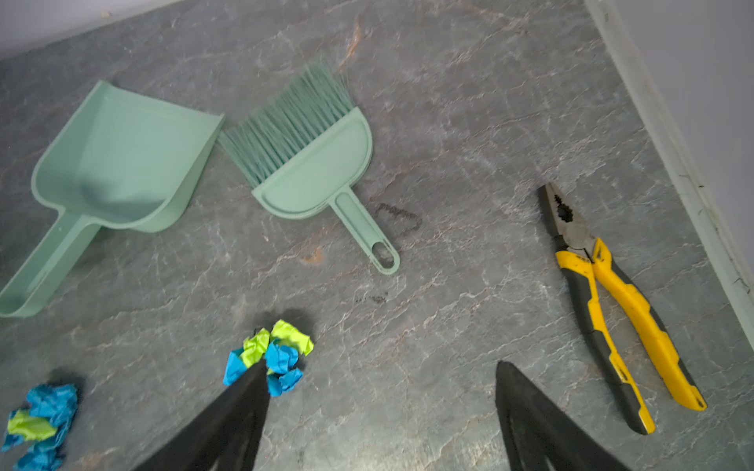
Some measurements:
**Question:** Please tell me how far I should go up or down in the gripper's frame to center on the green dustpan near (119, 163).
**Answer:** It's 2.2 centimetres up.

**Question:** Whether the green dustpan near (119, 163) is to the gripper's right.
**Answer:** no

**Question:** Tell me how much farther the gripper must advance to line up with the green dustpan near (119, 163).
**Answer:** The green dustpan near (119, 163): 20.5 centimetres.

